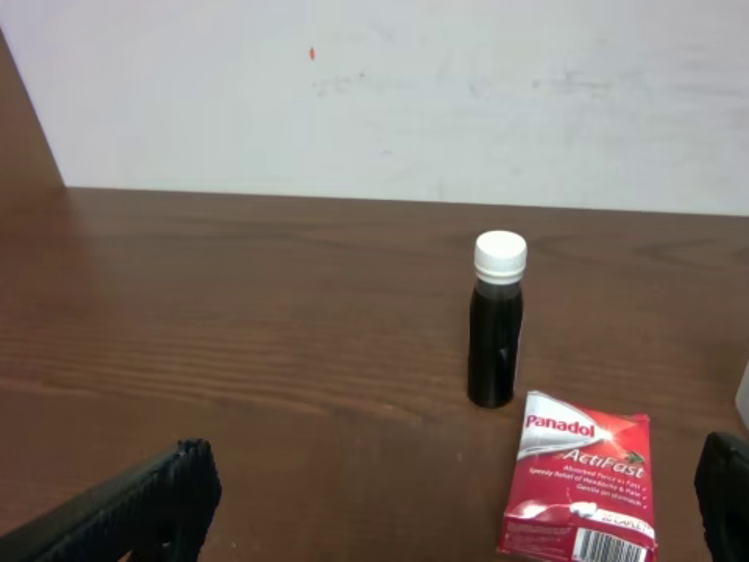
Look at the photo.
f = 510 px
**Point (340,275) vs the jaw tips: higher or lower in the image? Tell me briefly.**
In the image, point (340,275) appears higher than the jaw tips.

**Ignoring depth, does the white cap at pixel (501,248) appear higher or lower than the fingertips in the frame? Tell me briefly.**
In the frame, the white cap at pixel (501,248) appears higher than the fingertips.

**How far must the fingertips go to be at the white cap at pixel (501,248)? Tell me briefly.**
8 inches away.

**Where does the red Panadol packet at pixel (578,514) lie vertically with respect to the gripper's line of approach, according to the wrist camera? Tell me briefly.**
About 5 inches down.

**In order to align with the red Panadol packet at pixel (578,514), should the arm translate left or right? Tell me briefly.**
Confirmed: right.

